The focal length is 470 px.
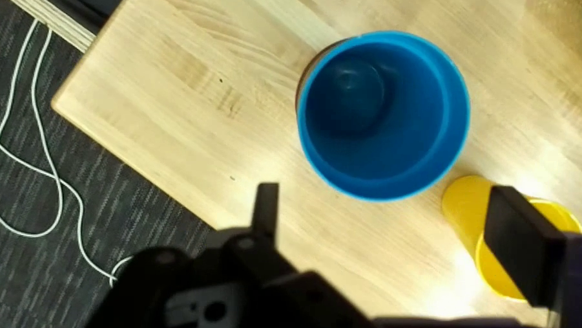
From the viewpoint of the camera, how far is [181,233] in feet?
5.068

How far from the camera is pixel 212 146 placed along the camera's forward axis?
0.482 meters

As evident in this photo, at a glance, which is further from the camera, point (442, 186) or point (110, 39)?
point (442, 186)

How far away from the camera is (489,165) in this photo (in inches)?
19.09

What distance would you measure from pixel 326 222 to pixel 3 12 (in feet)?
4.479

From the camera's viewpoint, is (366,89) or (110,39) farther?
(110,39)

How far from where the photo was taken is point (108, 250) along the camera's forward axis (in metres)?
1.560

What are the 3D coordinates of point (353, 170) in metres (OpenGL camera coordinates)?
(0.042, -0.004, -0.320)

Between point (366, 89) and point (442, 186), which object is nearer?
point (366, 89)

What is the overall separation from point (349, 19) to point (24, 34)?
1307mm

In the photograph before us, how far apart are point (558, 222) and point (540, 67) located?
168 millimetres

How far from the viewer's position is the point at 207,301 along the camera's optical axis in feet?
0.370

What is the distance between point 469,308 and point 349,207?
7.04 inches

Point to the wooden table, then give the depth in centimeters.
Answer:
(177, 52), 46.2 centimeters

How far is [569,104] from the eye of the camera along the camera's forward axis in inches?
18.51

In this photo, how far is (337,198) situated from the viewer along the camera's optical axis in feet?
1.619

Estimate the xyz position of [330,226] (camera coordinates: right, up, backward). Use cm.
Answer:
(4.2, -6.5, -50.0)

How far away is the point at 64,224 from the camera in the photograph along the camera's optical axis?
154.3 cm
